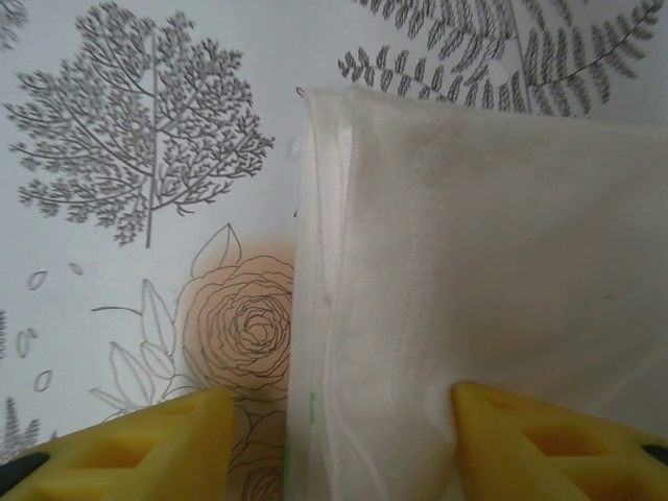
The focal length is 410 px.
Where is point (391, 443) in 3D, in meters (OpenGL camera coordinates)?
(0.013, -0.045, -0.095)

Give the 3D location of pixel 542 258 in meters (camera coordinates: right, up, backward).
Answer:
(0.052, -0.002, -0.102)

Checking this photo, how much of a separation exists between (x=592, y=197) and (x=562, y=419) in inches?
2.33

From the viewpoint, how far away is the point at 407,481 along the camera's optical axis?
95 millimetres

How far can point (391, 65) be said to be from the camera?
0.106 metres

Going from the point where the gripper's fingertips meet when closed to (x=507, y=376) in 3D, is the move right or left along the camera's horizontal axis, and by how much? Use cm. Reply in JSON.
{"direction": "right", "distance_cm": 4.2}

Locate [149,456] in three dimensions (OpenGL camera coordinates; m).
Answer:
(-0.029, -0.032, -0.063)

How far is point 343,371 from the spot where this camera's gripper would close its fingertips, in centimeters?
0.8

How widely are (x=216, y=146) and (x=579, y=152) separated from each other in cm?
9.3

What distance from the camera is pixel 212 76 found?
0.103 meters

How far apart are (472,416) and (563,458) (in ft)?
0.068

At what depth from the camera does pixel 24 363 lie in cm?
9.9

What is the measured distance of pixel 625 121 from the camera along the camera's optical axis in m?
0.111

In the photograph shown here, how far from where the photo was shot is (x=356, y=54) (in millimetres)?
106

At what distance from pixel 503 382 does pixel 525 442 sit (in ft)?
0.124

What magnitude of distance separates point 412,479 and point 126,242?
0.295 feet

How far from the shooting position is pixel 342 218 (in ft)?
0.324

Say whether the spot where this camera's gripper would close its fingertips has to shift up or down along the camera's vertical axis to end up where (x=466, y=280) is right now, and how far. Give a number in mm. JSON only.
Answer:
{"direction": "up", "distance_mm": 28}

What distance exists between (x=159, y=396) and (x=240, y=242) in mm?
43

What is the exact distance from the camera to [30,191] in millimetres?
99

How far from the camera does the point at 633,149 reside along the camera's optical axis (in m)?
0.106

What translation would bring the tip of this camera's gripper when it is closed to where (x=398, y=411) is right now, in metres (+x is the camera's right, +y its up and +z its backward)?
(0.013, -0.002, -0.002)
